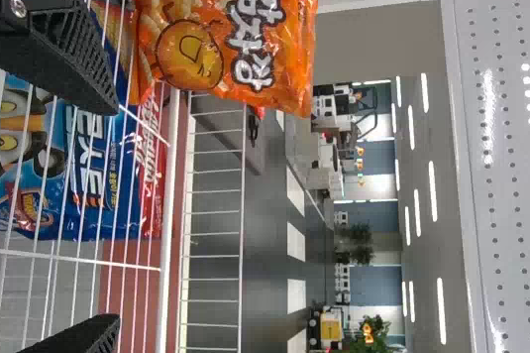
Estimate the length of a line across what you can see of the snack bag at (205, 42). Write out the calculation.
Real size ≈ 20.5 cm
Opposite edges: (138, 38), (314, 49)
Apparent size = √((314 − 138)² + (49 − 38)²) = 176 px
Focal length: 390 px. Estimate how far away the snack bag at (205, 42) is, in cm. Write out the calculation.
Distance from the camera = focal length × real size ÷ apparent size = 390 × 20.5 ÷ 176 = 45.4 cm
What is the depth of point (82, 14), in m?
0.125
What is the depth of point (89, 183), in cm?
42.5
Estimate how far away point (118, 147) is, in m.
0.440
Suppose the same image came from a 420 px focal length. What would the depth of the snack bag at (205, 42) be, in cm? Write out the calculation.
Distance from the camera = focal length × real size ÷ apparent size = 420 × 20.5 ÷ 176 = 48.9 cm
